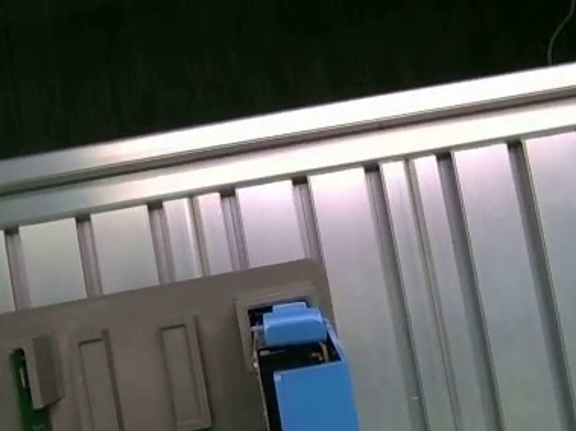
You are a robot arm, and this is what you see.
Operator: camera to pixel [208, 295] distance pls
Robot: 31.2 cm
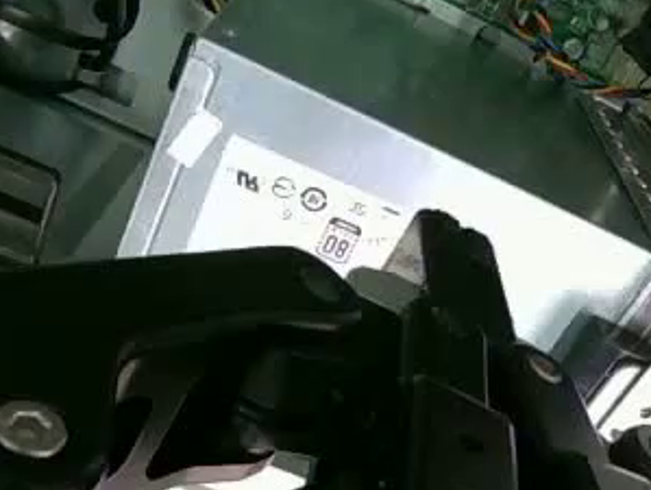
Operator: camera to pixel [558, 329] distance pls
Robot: 23.0 cm
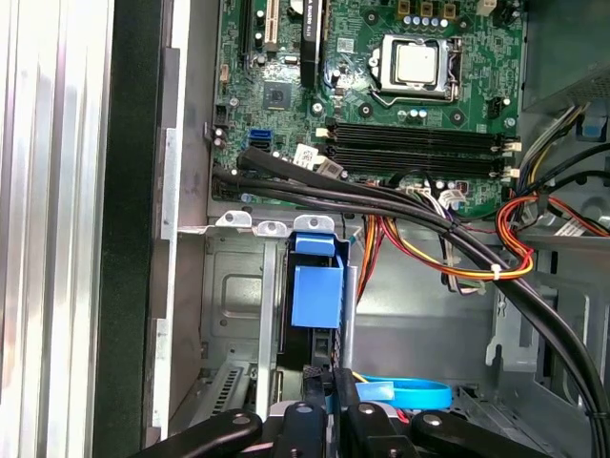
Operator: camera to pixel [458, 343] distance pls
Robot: 32.4 cm
